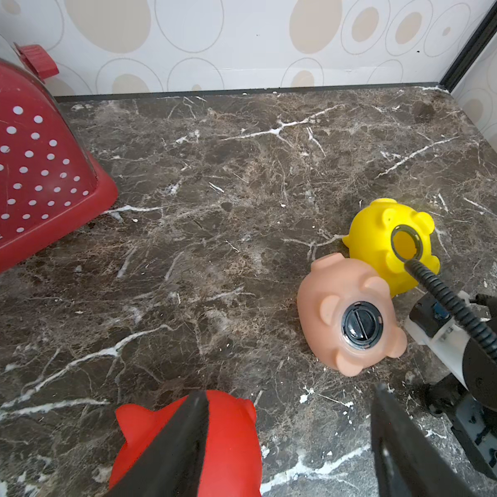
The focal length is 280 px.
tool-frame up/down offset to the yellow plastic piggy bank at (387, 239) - 5.1 cm down.
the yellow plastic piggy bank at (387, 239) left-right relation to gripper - Right.
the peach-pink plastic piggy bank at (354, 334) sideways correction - 6.6 cm to the right.
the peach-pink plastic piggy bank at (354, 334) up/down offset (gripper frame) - 10.7 cm down.
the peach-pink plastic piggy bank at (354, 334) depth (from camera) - 27.6 cm.
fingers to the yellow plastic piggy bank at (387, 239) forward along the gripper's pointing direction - 23.5 cm.
